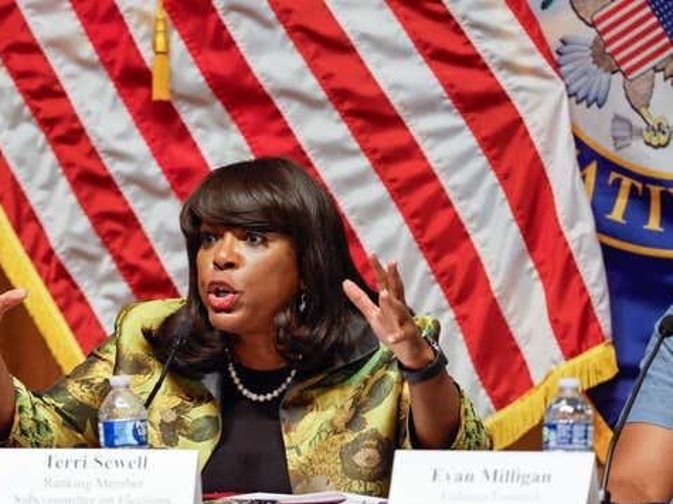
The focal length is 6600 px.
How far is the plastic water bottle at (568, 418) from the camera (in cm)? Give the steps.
Endpoints: (568, 377), (568, 451)
Real span ~ 10.1 cm
Span in the image = 451 - 377 = 74 px
Depth = focal length * real span / span in the image = 6600 * 10.1 / 74 = 900.8 cm
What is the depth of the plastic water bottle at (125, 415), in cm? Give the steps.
Endpoints: (122, 374), (122, 448)
Real span ~ 10.2 cm
Span in the image = 448 - 374 = 74 px
Depth = focal length * real span / span in the image = 6600 * 10.2 / 74 = 909.7 cm
